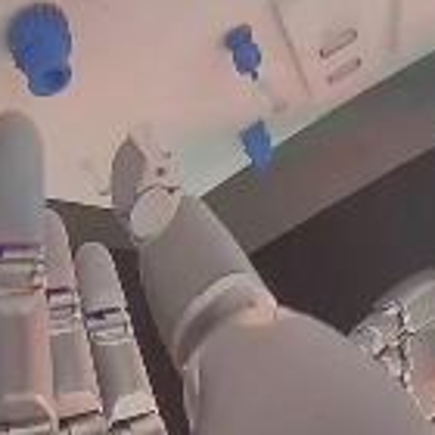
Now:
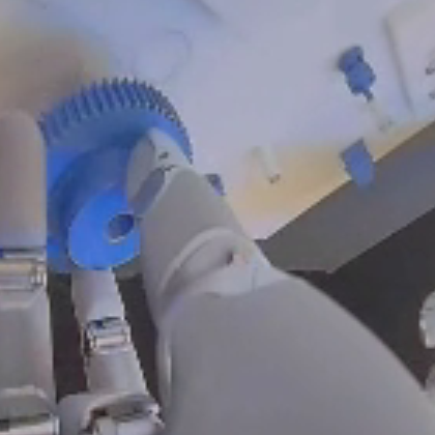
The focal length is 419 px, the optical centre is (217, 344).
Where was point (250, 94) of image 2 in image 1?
[132, 71]
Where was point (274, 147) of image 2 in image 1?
[165, 125]
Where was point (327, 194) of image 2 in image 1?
[229, 176]
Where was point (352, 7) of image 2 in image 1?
out of view
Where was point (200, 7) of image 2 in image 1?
out of view
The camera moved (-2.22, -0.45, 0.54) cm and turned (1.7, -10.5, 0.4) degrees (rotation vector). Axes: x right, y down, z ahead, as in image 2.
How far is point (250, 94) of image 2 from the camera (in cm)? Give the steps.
Match in image 1: (132, 71)
Lens distortion: too large to triangulate
Depth ≈ 18.1 cm
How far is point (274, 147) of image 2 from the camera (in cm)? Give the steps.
Match in image 1: (165, 125)
Lens distortion: too large to triangulate
Depth ≈ 23.8 cm
